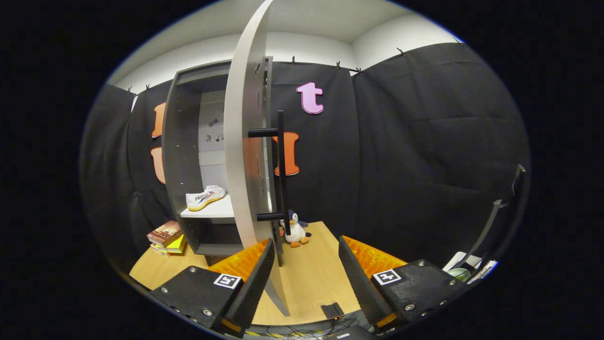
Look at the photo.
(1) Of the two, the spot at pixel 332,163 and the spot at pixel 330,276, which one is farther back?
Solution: The spot at pixel 332,163
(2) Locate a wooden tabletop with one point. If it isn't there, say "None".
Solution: 310,274
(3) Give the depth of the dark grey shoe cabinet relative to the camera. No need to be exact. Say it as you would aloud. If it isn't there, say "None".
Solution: Forty-four centimetres
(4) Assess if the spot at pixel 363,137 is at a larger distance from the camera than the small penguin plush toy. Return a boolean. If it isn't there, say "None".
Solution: True
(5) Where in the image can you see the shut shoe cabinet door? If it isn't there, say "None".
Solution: None
